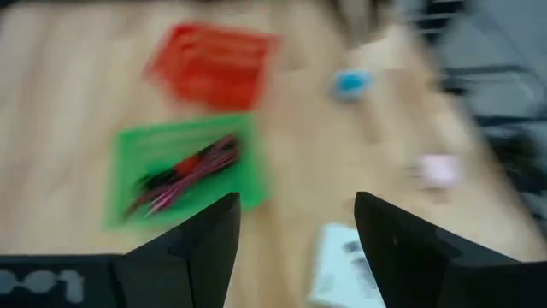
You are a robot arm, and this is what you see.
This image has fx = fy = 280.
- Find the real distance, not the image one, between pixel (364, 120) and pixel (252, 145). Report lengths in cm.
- The straight-line distance between pixel (364, 120) and pixel (252, 145) is 17.5 centimetres.
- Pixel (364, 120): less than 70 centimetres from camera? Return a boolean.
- True
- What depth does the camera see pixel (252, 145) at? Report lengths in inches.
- Pixel (252, 145) has a depth from the camera of 14.9 inches.
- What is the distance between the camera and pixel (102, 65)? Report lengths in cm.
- From the lens, pixel (102, 65) is about 42.9 centimetres away.
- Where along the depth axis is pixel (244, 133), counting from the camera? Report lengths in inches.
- The depth of pixel (244, 133) is 13.1 inches.
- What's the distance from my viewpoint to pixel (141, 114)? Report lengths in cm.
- The depth of pixel (141, 114) is 39.0 centimetres.
